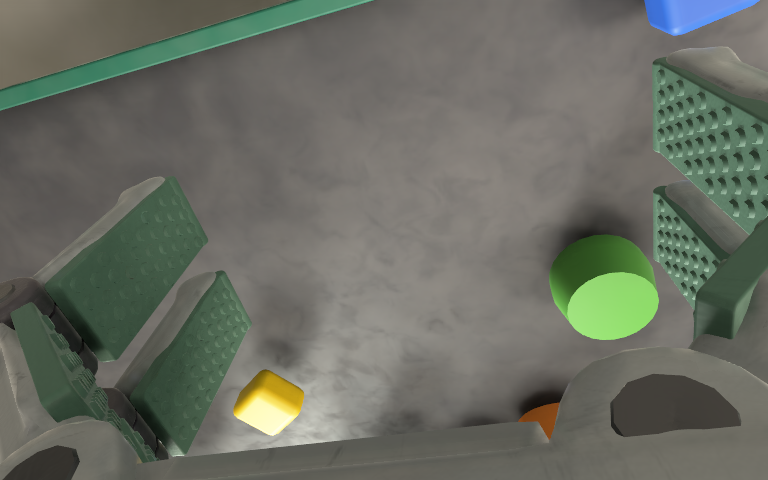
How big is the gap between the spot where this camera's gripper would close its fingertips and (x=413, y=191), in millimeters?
328

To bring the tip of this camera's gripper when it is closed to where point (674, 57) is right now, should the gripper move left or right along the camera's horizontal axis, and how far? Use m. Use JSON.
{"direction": "right", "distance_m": 0.049}

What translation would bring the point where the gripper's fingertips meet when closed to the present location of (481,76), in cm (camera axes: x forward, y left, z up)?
(26.8, -6.9, 12.2)

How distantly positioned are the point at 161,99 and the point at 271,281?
201 millimetres

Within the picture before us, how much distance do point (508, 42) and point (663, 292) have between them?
0.941 ft

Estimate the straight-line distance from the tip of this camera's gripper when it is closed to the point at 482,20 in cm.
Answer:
30.0

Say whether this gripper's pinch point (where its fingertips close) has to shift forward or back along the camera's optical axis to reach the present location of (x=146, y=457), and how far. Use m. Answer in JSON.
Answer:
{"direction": "back", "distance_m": 0.038}

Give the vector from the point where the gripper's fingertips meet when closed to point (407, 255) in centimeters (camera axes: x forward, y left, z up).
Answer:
(36.2, -1.5, -2.1)

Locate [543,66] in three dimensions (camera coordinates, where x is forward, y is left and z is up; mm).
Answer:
(389, -123, 134)

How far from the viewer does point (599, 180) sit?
43.4 cm

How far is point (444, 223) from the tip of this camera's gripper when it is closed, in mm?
344

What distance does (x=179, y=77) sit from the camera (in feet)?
1.371

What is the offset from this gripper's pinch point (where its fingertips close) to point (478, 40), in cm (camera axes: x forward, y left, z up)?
(25.5, -6.4, 14.5)

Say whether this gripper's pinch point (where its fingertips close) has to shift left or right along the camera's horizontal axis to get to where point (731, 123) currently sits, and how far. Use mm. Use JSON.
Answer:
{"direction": "right", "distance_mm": 47}

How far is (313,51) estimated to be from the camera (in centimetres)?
39.8

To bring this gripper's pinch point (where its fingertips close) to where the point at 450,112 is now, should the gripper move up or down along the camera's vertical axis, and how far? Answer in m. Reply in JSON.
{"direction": "up", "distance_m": 0.098}

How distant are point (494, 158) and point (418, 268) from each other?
0.133 m

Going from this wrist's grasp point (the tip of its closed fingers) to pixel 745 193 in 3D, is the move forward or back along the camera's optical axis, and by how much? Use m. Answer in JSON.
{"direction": "back", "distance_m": 0.049}

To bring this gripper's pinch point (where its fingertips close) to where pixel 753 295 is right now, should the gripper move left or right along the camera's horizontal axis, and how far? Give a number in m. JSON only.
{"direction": "right", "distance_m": 0.026}

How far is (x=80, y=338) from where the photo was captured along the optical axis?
9.9cm
